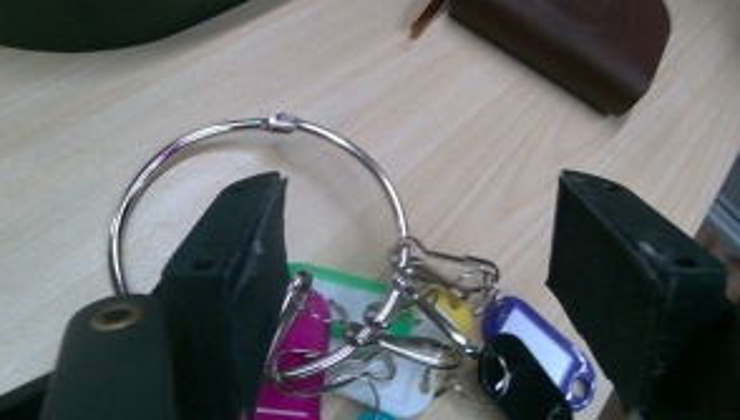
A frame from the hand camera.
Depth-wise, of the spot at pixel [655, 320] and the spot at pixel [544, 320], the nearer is the spot at pixel [655, 320].
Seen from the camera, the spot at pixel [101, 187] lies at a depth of 16.7 cm.
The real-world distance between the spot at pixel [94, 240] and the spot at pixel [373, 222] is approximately 9.0 cm.
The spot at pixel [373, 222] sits 19.6 cm from the camera.
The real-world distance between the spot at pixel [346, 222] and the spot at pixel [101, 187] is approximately 7.9 cm.
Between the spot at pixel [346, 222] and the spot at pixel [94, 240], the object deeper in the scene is the spot at pixel [346, 222].
